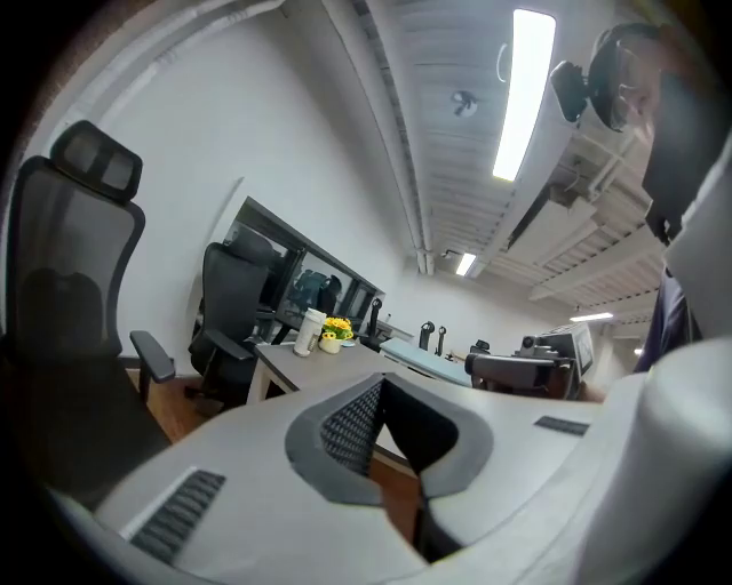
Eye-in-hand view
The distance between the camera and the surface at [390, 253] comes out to 3.52 m.
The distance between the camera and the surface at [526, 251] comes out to 2.11 m.
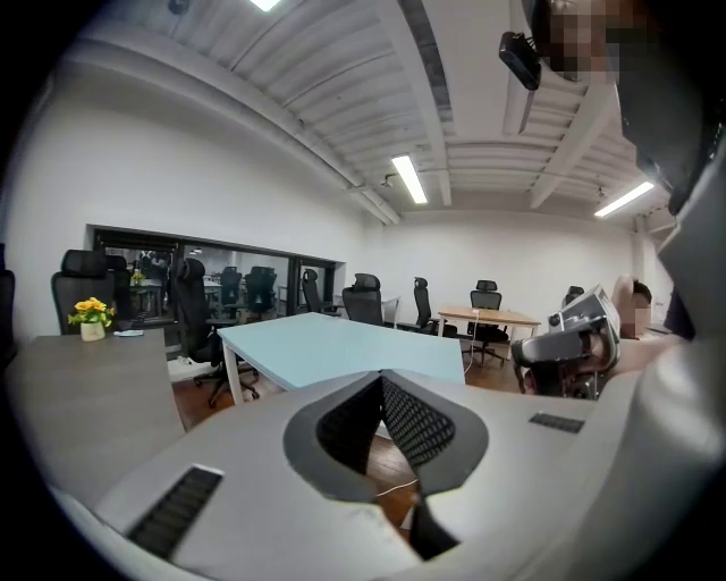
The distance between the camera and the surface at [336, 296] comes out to 3.35 m.
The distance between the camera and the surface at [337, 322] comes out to 1.21 m.
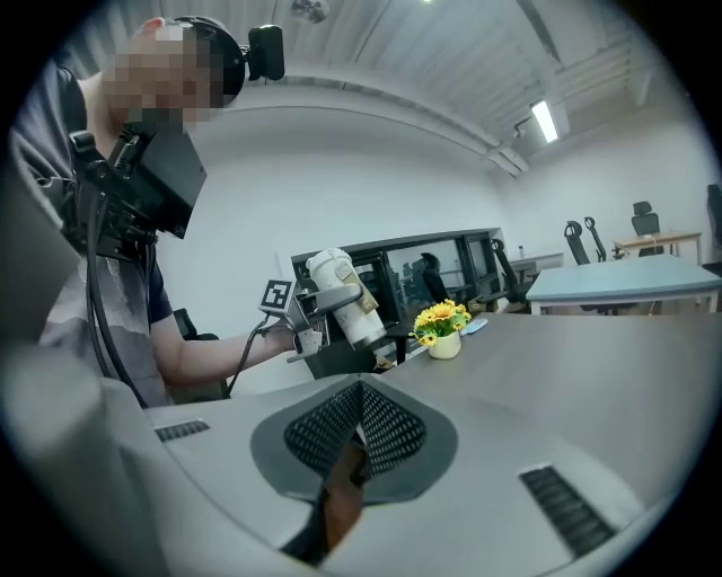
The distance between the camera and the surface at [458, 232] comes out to 2.06 m.
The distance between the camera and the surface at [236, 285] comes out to 1.03 m.
